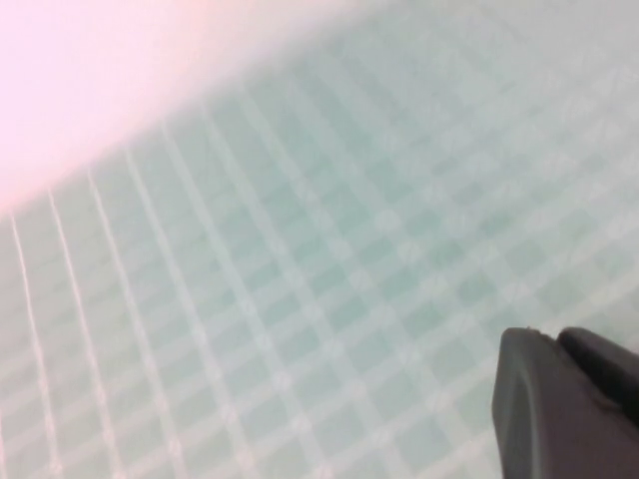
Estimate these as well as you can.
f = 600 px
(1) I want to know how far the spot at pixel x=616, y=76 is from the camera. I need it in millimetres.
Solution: 566 mm
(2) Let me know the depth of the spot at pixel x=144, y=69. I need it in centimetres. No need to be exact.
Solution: 64 cm
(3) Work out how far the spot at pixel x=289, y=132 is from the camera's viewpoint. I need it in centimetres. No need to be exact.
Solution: 67 cm
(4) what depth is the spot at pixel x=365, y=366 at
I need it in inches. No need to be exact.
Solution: 19 in
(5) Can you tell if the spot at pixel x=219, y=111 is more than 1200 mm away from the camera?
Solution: nope
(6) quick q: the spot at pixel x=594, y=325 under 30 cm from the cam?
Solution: nope
